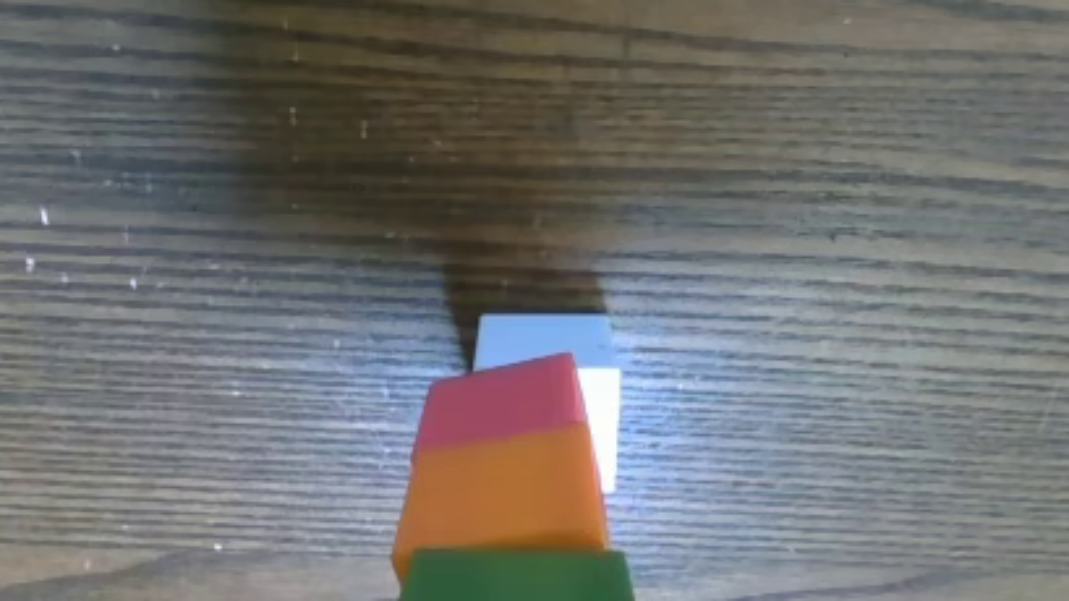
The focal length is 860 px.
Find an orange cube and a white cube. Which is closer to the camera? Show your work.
Orange cube: pixel (503, 495), depth ≈ 11.3 cm
White cube: pixel (521, 338), depth ≈ 16.7 cm
Depths: 11.3 < 16.7
Closer to the camera: orange cube
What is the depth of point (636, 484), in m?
0.19
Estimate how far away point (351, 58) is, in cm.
15.1
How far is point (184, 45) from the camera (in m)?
0.15
